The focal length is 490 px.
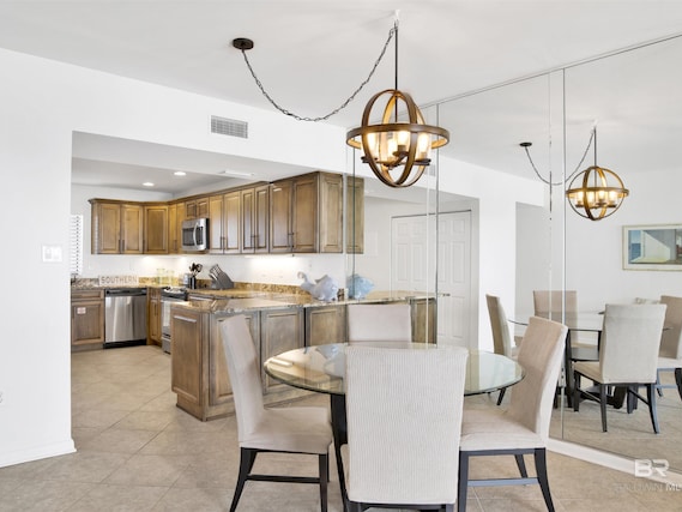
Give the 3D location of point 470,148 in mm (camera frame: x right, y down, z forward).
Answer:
(1108, -925, 4216)

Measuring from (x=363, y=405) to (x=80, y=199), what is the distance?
699cm

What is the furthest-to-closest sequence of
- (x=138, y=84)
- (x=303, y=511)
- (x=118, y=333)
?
(x=118, y=333)
(x=138, y=84)
(x=303, y=511)

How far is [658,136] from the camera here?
10.1 feet

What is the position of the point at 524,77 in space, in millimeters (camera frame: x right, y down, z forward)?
(1335, -1301, 3592)

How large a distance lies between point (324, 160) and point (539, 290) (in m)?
2.36

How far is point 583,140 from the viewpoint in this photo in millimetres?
3350

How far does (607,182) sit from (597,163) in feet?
0.48

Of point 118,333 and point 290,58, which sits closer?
point 290,58

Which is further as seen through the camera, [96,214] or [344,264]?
[96,214]

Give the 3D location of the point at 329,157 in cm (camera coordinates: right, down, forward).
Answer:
(-12, -98, 487)

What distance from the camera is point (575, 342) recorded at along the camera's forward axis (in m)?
3.31

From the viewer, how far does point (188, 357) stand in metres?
3.99

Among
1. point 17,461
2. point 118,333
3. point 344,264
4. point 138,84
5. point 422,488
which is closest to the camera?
point 422,488

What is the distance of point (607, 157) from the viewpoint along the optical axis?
323 cm

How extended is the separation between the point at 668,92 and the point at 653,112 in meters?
0.13

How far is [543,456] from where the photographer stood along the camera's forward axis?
7.62 feet

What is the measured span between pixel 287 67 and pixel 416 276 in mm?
2241

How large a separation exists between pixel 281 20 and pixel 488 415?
2422mm

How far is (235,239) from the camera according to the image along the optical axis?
6.19 meters

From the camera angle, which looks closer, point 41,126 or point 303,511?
point 303,511

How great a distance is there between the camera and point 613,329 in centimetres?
312

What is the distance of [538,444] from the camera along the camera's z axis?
2.32 m
